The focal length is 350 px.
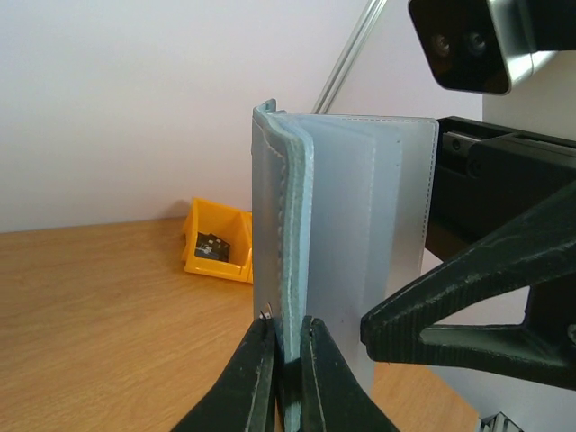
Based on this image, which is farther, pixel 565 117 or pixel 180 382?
pixel 180 382

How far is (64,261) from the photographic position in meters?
0.55

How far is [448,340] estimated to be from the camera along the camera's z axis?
4.20 inches

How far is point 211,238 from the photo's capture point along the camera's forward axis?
772mm

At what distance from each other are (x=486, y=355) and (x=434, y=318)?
0.083ft

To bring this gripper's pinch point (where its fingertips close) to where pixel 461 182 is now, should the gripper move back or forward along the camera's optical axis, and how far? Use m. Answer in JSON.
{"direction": "forward", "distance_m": 0.060}

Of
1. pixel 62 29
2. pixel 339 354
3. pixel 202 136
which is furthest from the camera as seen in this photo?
pixel 202 136

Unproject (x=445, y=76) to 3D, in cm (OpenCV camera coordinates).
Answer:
(6.7, -5.8, 14.7)

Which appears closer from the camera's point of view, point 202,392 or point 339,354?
point 339,354

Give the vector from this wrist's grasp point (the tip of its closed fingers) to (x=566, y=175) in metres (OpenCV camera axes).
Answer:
(0.088, -0.046, 0.014)

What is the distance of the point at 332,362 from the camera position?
0.07 meters

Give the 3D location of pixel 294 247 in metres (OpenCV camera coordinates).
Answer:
(0.002, 0.008, 0.085)

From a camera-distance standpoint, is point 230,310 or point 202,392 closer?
point 202,392

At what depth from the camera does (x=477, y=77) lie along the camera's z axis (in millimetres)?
133

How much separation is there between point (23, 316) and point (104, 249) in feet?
0.59

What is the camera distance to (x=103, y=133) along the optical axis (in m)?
0.56

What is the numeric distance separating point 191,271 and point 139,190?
19.2cm

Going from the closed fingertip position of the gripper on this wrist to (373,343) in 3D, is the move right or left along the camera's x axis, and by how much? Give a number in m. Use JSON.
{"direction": "right", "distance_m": 0.025}

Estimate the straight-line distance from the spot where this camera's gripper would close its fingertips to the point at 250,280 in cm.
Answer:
60.2

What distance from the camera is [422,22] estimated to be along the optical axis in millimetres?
138

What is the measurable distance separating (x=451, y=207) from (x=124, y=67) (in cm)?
52.7

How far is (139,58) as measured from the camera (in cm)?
53.2

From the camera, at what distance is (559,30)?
10.7cm

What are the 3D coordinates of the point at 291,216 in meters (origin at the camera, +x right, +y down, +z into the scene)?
(0.001, 0.001, 0.083)

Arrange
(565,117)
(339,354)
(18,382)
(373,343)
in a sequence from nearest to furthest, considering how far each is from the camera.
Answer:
(339,354), (373,343), (565,117), (18,382)

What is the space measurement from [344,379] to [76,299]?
55.0 cm

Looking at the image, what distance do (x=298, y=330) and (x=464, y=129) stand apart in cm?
13.5
